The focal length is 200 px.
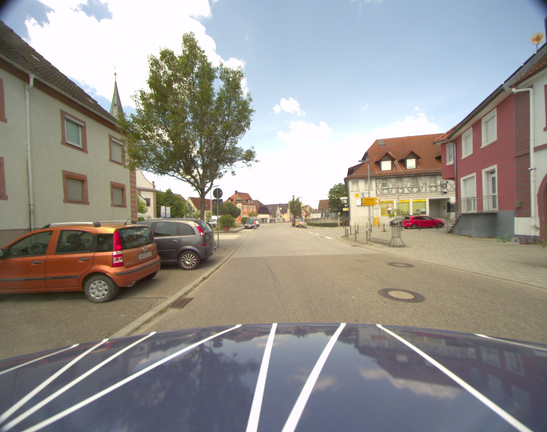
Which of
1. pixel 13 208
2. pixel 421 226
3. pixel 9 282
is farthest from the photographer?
pixel 421 226

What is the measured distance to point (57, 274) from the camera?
3718 millimetres

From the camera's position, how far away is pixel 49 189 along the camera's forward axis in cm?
844

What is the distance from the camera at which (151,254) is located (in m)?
5.02

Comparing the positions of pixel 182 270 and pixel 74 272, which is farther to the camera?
pixel 182 270

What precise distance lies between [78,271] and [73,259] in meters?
0.73

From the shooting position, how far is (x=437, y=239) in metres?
12.5

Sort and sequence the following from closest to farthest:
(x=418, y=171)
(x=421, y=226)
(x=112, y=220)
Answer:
(x=112, y=220)
(x=421, y=226)
(x=418, y=171)

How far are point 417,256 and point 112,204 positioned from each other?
15.7 meters

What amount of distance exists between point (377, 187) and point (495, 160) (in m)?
18.6

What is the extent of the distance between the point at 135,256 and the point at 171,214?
2341 inches

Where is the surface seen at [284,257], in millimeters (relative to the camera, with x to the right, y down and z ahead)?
(484, 1774, 8560)

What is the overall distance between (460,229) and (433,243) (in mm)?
4351

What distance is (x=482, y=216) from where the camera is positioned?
1175cm

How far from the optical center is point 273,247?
40.1ft

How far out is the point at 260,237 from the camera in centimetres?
1857

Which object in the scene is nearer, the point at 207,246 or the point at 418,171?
the point at 207,246

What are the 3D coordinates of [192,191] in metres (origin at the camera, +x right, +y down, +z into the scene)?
(-3.59, -1.06, 9.04)

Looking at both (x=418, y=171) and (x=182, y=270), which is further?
(x=418, y=171)

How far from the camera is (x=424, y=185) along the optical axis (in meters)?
28.7

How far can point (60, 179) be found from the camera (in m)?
8.92

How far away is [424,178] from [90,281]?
35.9m

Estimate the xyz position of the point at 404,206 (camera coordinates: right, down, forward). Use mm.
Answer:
(18999, -1425, 29142)
